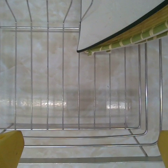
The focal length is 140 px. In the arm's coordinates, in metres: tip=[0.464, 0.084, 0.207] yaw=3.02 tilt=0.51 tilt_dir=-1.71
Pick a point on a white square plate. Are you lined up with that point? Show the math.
White square plate: pixel (117, 21)
Where the gripper would land: (89, 108)
Error right in the picture ~ 0.035 m
Error up in the picture ~ 0.117 m
Picture right, in the arm's axes = (cos(yaw), sin(yaw)) = (cos(3.02), sin(3.02)) = (-0.993, 0.121)
Picture up, in the arm's axes = (-sin(yaw), cos(yaw)) = (-0.121, -0.993)
Move = error right * picture right + error up * picture up = 0.035 * (-0.993, 0.121) + 0.117 * (-0.121, -0.993) = (-0.049, -0.112) m
Goal = tip + move = (0.464, 0.084) + (-0.049, -0.112) = (0.415, -0.028) m
Distance to move = sqrt((-0.049)**2 + (-0.112)**2) = 0.122 m
Lined up (within 0.02 m)? 0.122 >= 0.02, so no
